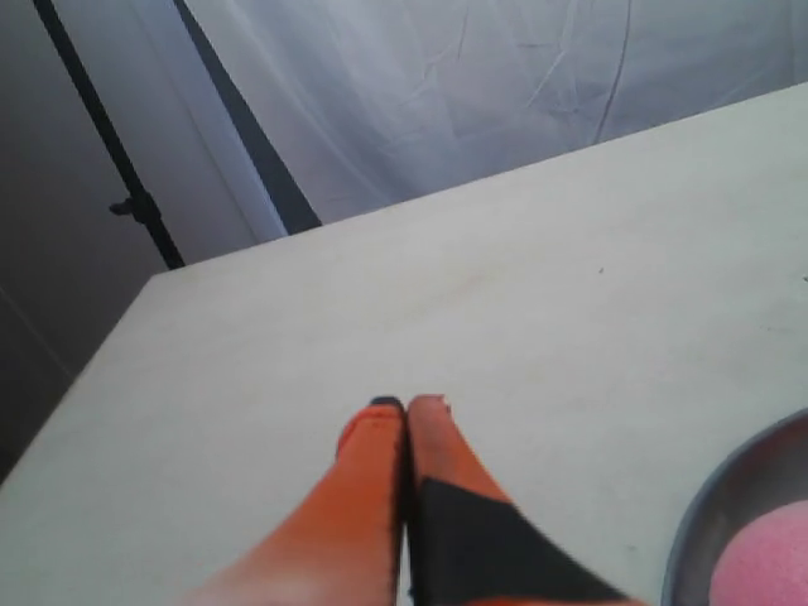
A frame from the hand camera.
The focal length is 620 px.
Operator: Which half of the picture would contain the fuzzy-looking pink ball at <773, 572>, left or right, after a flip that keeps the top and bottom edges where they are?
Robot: left
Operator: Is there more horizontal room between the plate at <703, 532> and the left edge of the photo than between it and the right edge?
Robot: yes
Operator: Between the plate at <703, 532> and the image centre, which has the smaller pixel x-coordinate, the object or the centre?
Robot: the centre
